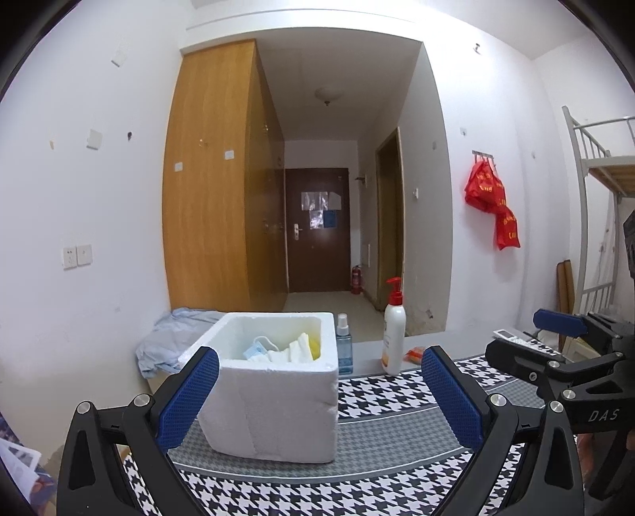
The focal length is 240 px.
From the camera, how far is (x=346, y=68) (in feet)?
5.323

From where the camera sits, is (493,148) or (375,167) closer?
(493,148)

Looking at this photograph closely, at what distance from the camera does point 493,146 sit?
4.026ft

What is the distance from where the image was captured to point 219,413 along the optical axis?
237 millimetres

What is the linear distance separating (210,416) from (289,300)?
3373 mm

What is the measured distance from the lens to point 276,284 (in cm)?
260.8

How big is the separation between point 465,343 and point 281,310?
2.643 metres

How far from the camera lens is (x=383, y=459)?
25.3 cm

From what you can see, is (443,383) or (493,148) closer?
(443,383)

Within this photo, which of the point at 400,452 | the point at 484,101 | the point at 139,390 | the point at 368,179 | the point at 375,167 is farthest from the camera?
the point at 368,179

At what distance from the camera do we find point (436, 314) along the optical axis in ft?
5.197

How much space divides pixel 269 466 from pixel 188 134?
173.5 cm

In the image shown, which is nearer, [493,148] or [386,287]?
[493,148]

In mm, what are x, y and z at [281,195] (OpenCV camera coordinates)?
(-555, -1199, 3461)

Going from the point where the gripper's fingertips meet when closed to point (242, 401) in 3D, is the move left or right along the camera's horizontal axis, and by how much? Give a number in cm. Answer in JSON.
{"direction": "left", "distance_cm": 8.4}

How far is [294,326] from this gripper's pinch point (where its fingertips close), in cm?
25.6

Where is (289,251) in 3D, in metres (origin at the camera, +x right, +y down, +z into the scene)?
(-0.490, -0.390, 3.925)

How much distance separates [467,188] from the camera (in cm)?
122.8

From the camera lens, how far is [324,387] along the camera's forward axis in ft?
0.749

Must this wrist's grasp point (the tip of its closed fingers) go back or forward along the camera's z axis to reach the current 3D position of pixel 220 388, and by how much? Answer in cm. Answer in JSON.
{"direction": "forward", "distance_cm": 9.9}

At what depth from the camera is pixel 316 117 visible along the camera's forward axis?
9.129 feet

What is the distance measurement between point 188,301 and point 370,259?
2472 mm

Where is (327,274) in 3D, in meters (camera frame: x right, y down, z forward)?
(0.134, -0.018, 4.019)

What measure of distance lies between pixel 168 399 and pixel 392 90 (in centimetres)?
283.5

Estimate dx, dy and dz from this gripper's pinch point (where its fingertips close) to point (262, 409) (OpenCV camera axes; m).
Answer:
(-0.062, 0.111, 0.104)

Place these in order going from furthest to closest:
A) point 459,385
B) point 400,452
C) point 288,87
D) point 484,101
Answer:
point 288,87, point 484,101, point 400,452, point 459,385

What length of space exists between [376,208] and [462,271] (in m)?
1.757
